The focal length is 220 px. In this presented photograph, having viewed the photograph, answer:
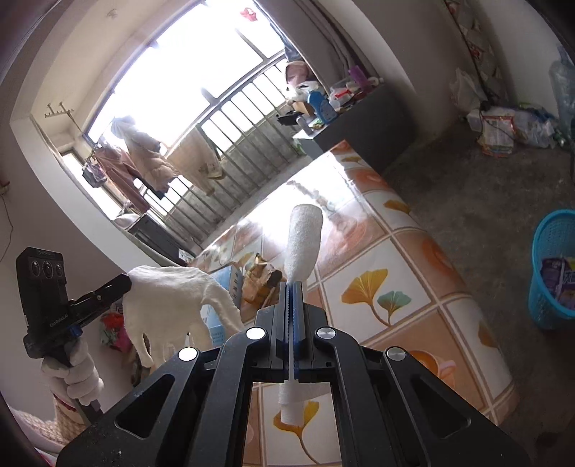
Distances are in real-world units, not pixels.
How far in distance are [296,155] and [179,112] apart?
4.753ft

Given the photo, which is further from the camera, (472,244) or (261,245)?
(472,244)

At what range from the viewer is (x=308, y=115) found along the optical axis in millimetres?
1495

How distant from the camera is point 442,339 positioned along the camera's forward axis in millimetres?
122

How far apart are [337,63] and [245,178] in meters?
1.631

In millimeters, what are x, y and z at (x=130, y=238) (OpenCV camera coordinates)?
(-1255, 23, 1335)

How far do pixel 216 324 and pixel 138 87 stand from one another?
279.1cm

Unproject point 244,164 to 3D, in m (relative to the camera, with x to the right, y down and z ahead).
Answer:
(-0.558, -0.792, 2.314)

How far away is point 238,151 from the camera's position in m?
2.222

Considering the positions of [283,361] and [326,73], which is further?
[326,73]

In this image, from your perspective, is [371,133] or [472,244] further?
[371,133]

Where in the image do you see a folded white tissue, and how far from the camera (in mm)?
(304,244), 138 mm

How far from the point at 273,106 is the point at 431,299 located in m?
2.367

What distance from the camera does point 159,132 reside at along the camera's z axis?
1948mm

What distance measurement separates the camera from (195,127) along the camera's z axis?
6.321ft

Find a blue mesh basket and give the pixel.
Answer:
(553, 251)

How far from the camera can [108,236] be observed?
113.3 centimetres

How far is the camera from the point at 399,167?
1.059 metres

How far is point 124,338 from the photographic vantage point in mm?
1007
